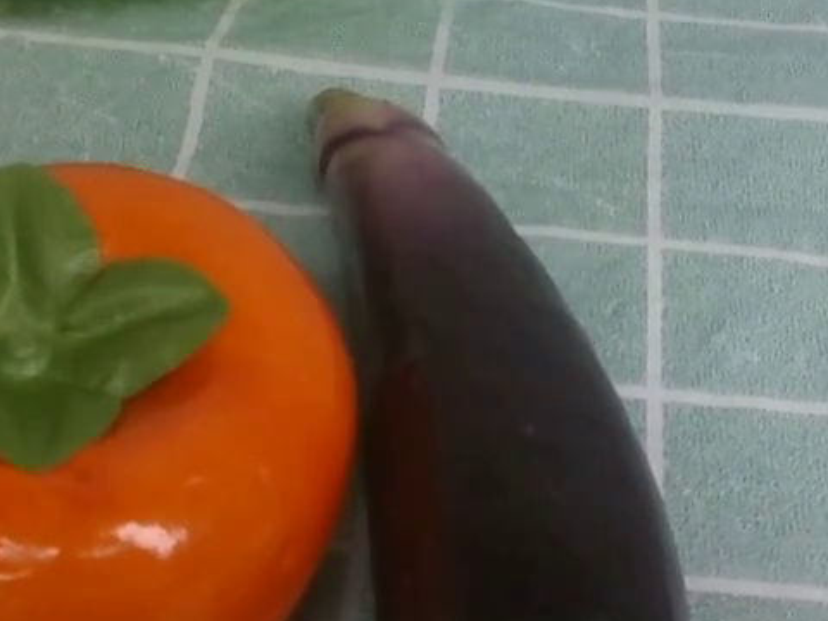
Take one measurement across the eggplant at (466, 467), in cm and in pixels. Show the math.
Real size ≈ 3.8 cm
Opposite edges: (363, 481), (640, 446)
Size in pixels = √((640 - 363)² + (481 - 446)²) = 279 px
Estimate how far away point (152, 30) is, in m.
0.338
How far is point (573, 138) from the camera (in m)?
0.323
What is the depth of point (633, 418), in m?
0.268
